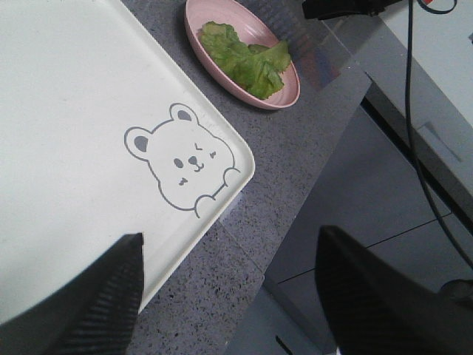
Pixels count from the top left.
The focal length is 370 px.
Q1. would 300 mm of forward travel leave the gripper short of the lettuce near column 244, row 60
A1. Yes.

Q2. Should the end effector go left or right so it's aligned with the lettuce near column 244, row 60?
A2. Right.

